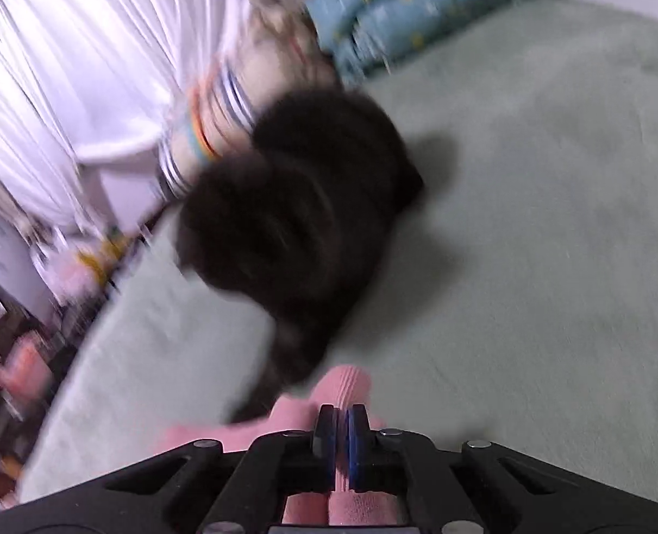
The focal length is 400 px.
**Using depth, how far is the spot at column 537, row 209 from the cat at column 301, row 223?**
6.6 inches

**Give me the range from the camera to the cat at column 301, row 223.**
11.7 inches

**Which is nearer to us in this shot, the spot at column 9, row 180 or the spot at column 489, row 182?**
the spot at column 489, row 182

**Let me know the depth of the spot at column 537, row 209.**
10.0 inches

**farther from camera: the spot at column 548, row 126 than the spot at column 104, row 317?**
nope

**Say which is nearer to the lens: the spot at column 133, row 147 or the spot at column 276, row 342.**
the spot at column 276, row 342

